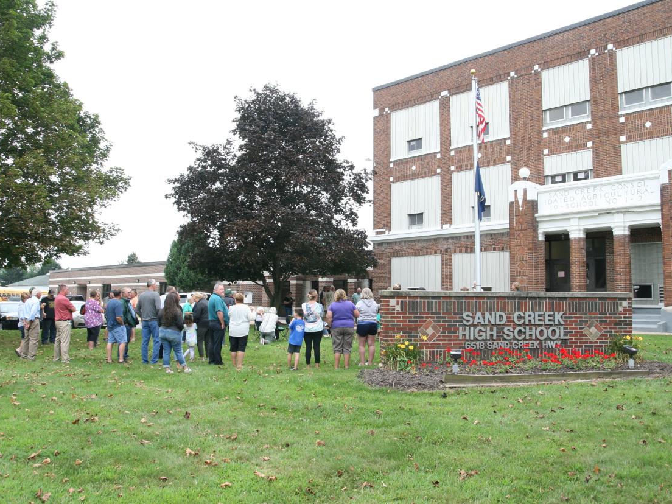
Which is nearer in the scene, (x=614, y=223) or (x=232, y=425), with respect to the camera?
(x=232, y=425)

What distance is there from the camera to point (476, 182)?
65.9ft

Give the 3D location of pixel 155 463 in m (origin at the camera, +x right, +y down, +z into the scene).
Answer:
(-1.91, 2.24, 5.91)

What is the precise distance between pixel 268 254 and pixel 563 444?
23.2 meters

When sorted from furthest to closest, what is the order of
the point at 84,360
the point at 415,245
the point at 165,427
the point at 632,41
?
the point at 415,245, the point at 632,41, the point at 84,360, the point at 165,427

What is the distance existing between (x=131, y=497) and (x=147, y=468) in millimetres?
685

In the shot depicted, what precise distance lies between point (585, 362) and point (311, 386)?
555 centimetres

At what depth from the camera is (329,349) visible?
52.5ft

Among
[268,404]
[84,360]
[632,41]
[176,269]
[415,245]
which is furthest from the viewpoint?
[176,269]

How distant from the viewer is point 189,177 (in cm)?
2916

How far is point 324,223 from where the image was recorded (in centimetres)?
2801

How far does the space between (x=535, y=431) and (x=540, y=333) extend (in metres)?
5.53

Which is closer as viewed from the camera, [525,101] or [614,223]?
[614,223]

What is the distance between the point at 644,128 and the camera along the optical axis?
24308 mm

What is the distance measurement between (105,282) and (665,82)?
52511 millimetres

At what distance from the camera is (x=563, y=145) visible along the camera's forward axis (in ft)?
87.4

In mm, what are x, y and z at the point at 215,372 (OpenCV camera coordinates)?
(-2480, 2479, 11479)

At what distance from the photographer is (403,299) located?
37.7 ft

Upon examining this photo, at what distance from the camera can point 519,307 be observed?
1204cm

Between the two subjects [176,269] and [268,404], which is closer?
[268,404]

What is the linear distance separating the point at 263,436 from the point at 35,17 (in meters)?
22.0

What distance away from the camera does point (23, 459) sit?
595cm

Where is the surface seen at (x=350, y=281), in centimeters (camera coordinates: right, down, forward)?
(96, 190, 3610)
